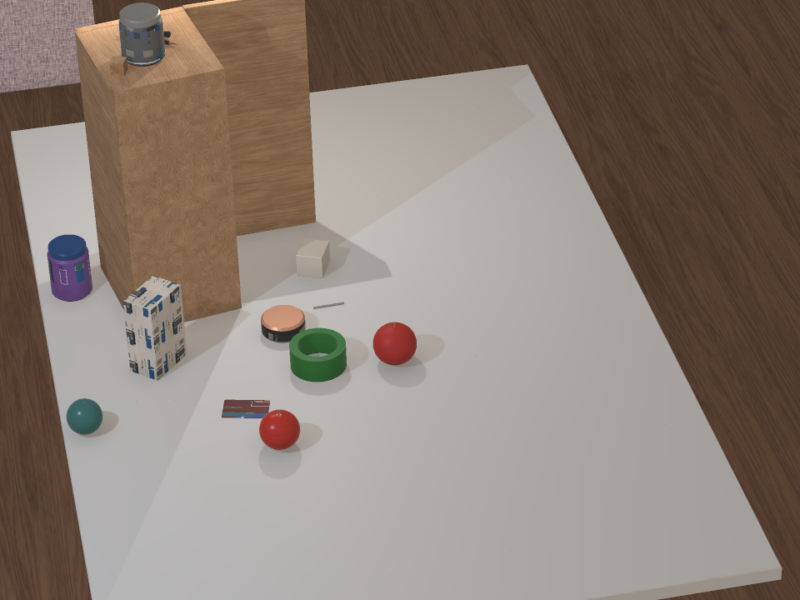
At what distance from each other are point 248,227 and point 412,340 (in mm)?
560

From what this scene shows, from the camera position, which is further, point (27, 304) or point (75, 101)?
point (75, 101)

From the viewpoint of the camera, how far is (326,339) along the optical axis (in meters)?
4.964

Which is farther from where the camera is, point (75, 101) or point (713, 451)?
point (75, 101)

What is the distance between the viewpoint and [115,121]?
4.782 m

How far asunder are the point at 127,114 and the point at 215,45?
0.348 metres

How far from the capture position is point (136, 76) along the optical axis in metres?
4.784

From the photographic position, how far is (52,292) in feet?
16.899

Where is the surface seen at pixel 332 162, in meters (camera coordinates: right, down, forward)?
(-0.142, -0.291, 5.537)

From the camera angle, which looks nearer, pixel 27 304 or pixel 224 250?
pixel 224 250

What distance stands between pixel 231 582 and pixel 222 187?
847 mm

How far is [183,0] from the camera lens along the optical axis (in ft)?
24.520

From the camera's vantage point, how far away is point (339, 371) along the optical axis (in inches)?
193.75

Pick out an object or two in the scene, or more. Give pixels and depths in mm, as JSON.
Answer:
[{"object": "can", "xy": [282, 322], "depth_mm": 5010}]

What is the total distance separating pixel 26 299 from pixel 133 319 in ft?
4.818

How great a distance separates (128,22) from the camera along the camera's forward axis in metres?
4.760

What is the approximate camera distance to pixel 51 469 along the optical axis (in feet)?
18.867

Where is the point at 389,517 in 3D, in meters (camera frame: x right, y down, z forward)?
(-0.018, 0.381, 4.588)
